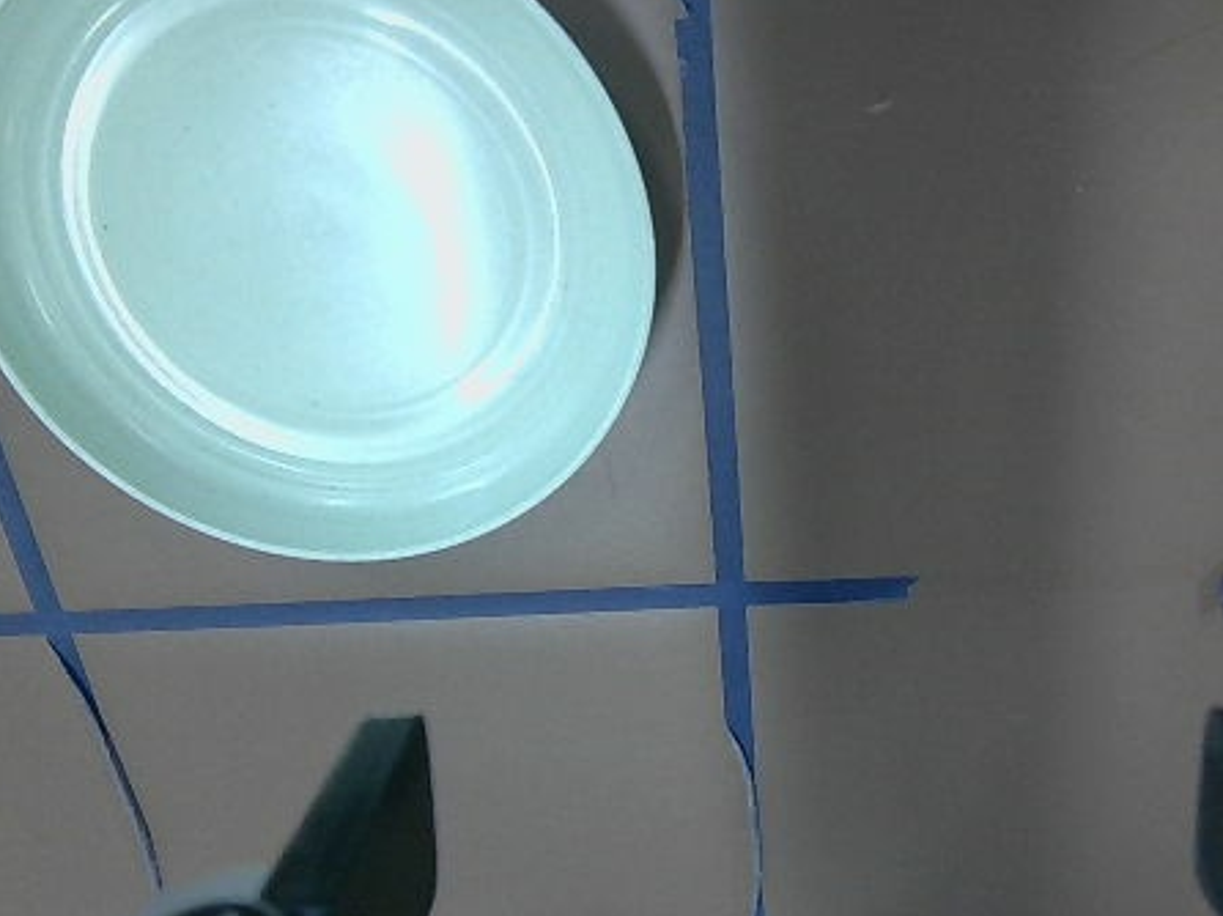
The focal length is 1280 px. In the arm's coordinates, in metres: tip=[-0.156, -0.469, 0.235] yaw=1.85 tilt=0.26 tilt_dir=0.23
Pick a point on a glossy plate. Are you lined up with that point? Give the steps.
Glossy plate: pixel (294, 193)
Where the gripper would land: (784, 200)
Error right in the picture ≈ -0.139 m
Error up in the picture ≈ 0.006 m
Picture right, in the arm's axes = (cos(yaw), sin(yaw)) = (cos(1.85), sin(1.85)) = (-0.276, 0.961)
Picture up, in the arm's axes = (-sin(yaw), cos(yaw)) = (-0.961, -0.276)
Move = error right × picture right + error up × picture up = -0.139 × (-0.276, 0.961) + 0.006 × (-0.961, -0.276) = (0.033, -0.135) m
Target = tip + move = (-0.156, -0.469) + (0.033, -0.135) = (-0.123, -0.604) m
Length of the move = √(0.033² + (-0.135)²) = 0.139 m
Lined up (within 0.02 m)? 0.139 ≥ 0.02, so no
